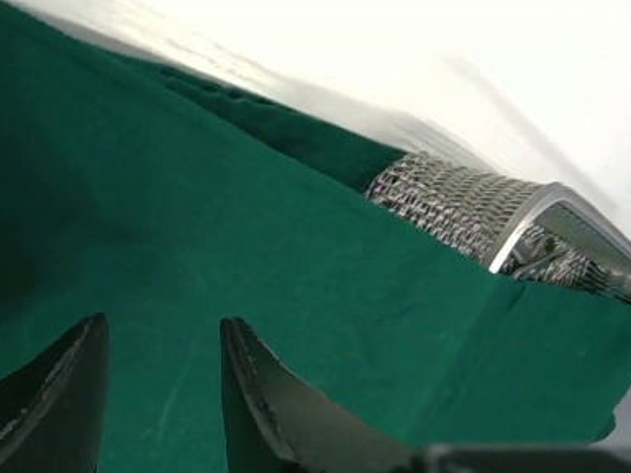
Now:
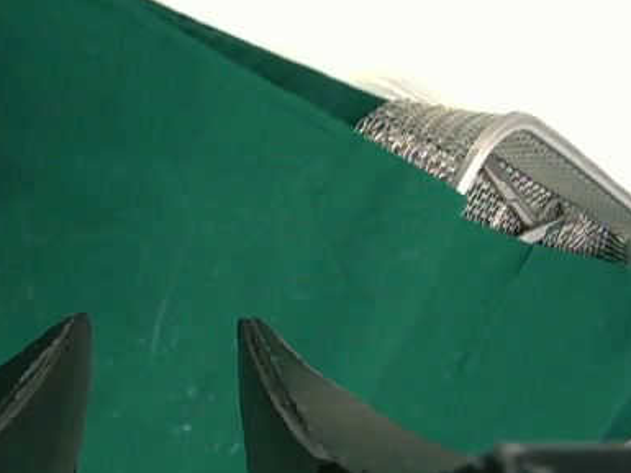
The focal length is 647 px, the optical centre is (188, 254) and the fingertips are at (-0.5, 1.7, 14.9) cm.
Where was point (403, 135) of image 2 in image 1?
[426, 199]
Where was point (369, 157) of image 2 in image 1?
[402, 240]
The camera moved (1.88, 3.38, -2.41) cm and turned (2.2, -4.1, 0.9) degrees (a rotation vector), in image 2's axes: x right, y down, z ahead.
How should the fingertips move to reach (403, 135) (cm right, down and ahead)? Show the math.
Match in image 1: (426, 199)
Lens distortion: small
Without the rotation = (426, 199) rotated by (-2.2, 4.1, -0.9) degrees = (479, 219)
Shift in y = 219 - 135 = 84 px
Pixels from centre = 219 - 254 = -35 px
Depth = (focal length * move down - pixels from centre * move ahead) / shift = (647 * 3.38 - (-35) * (-2.41)) / 84 = (2186.86 - 84.35) / 84 = 2102.51 / 84 = 25.0 cm
Right of the camera = (x - centre x) * depth / focal length = (403 - 188) * 25.0 / 647 = 8.3 cm
Down from the camera = (y - centre y) * depth / focal length = (135 - 254) * 25.0 / 647 = -4.6 cm
From the fingertips = (right, down, depth) - fingertips = (8.3, -4.6, 25.0) - (-0.5, 1.7, 14.9) = (8.8, -6.3, 10.1) cm
Is that point where the fingertips would close? no
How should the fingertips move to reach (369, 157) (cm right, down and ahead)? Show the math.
Match in image 1: (402, 240)
Lens distortion: small
Without the rotation = (402, 240) rotated by (-2.2, 4.1, -0.9) degrees = (455, 261)
Shift in y = 261 - 157 = 104 px
Pixels from centre = 261 - 254 = 7 px
Depth = (focal length * move down - pixels from centre * move ahead) / shift = (647 * 3.38 - 7 * (-2.41)) / 104 = (2186.86 - (-16.87)) / 104 = 2203.73 / 104 = 21.2 cm
Right of the camera = (x - centre x) * depth / focal length = (369 - 188) * 21.2 / 647 = 5.9 cm
Down from the camera = (y - centre y) * depth / focal length = (157 - 254) * 21.2 / 647 = -3.2 cm
From the fingertips = (right, down, depth) - fingertips = (5.9, -3.2, 21.2) - (-0.5, 1.7, 14.9) = (6.4, -4.9, 6.3) cm
Is that point where the fingertips would close? no
